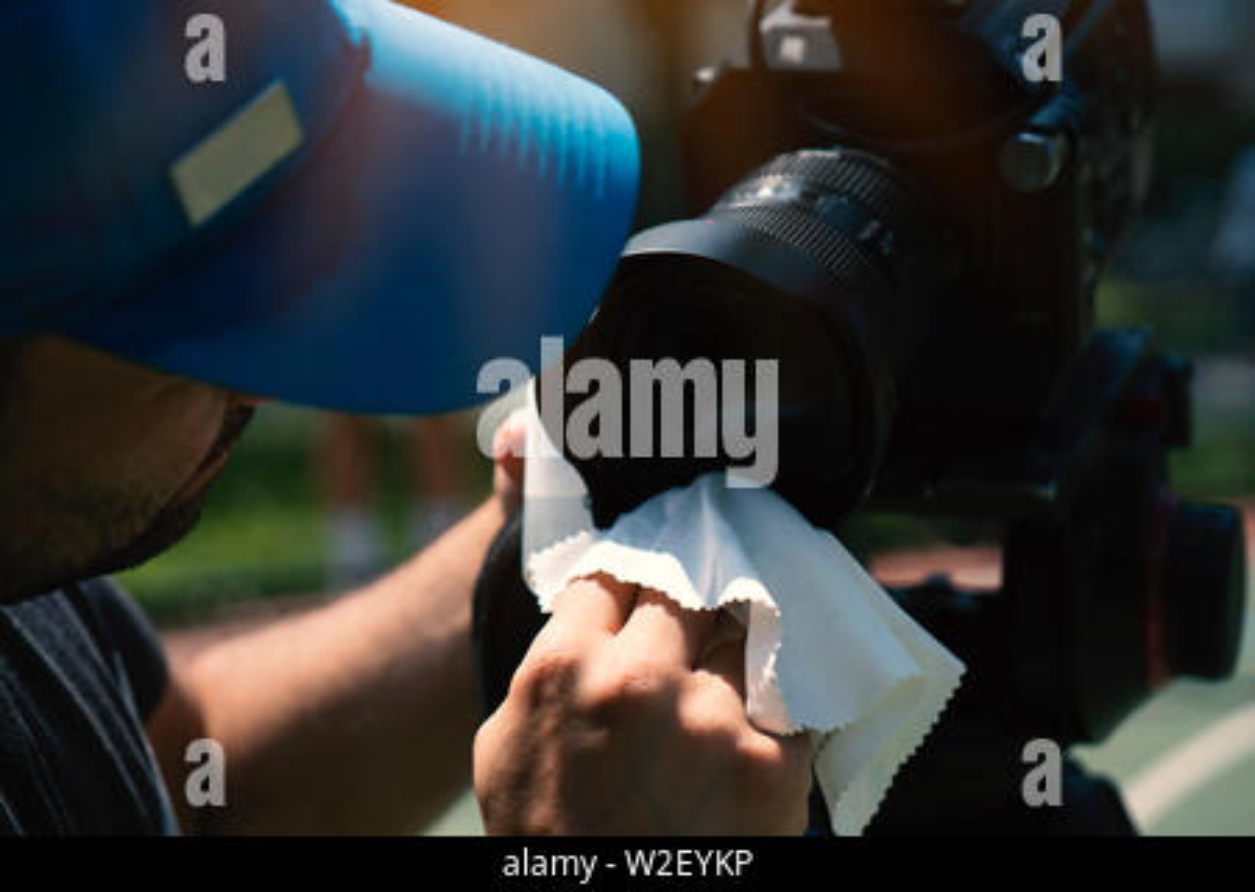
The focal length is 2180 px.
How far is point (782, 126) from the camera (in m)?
0.716
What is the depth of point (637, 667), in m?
0.555
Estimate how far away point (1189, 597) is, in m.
0.739
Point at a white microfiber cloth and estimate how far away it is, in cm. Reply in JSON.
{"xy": [776, 600], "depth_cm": 58.2}
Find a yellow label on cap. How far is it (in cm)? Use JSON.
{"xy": [238, 154], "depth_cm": 57.1}
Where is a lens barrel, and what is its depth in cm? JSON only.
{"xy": [785, 308], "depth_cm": 60.0}
